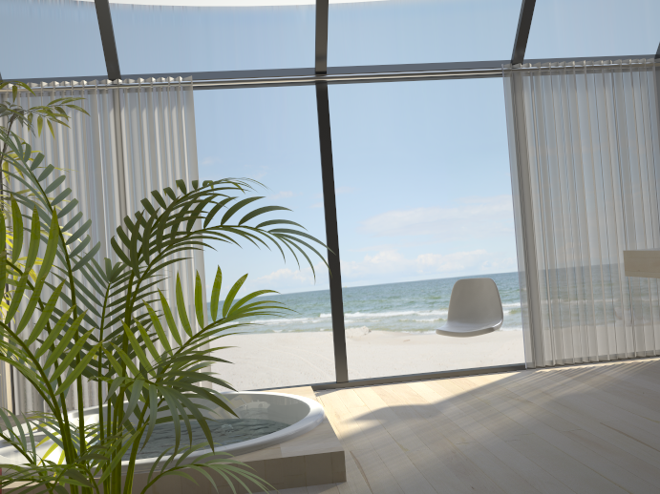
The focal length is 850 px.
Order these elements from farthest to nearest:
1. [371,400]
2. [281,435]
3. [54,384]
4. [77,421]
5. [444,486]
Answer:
1. [371,400]
2. [77,421]
3. [281,435]
4. [444,486]
5. [54,384]

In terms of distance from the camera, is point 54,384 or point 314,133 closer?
point 54,384

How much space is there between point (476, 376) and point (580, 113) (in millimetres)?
1947

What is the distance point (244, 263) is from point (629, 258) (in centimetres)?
1082

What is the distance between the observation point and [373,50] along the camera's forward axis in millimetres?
15979

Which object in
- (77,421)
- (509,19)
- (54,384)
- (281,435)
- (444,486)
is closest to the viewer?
(54,384)

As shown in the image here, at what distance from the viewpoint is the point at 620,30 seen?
15.3 metres

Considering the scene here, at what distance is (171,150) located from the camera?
5.47 m

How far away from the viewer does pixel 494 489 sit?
3.18 meters

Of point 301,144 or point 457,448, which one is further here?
point 301,144

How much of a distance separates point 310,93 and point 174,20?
283cm

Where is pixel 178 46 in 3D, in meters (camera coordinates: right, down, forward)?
(-2.78, -3.69, 15.55)

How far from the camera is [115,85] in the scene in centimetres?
538

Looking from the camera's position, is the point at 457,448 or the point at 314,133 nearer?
the point at 457,448

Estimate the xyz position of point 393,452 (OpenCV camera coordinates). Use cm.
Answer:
(29, 93, 386)

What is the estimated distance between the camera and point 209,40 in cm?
1569

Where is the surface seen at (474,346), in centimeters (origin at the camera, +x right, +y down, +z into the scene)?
(272, 188, 1591)

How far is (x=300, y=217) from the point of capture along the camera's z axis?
1593cm

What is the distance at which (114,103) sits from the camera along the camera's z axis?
5445mm

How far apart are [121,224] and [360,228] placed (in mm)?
10724

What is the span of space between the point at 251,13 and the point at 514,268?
6895 mm

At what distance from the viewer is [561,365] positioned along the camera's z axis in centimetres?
581

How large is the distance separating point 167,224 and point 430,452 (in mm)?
2237
